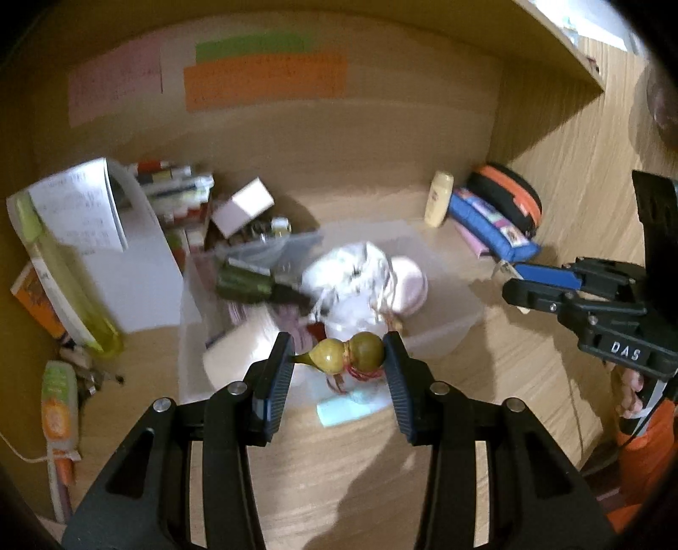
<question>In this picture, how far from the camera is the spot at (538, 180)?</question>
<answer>approximately 29.5cm</answer>
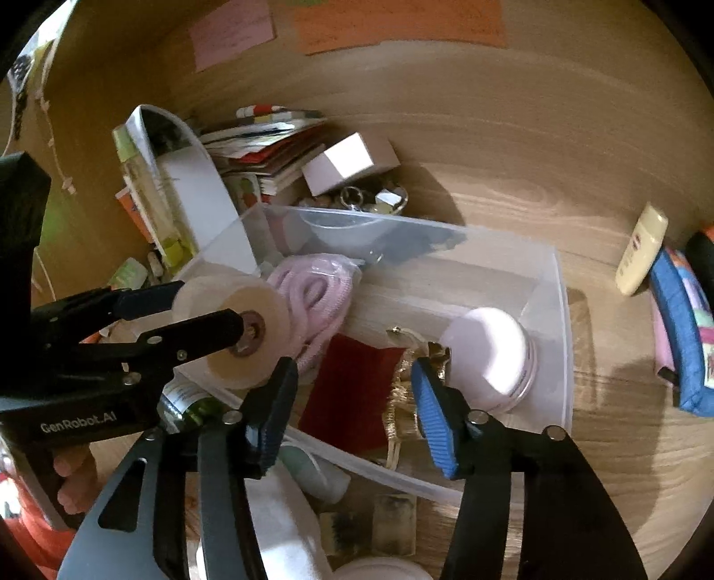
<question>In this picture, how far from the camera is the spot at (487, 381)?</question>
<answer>approximately 12.1cm</answer>
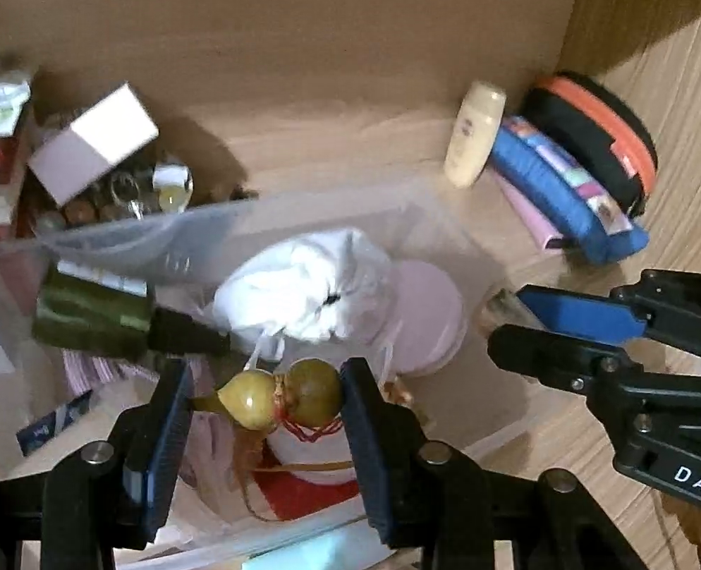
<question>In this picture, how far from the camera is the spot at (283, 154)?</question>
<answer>approximately 30.3cm</answer>
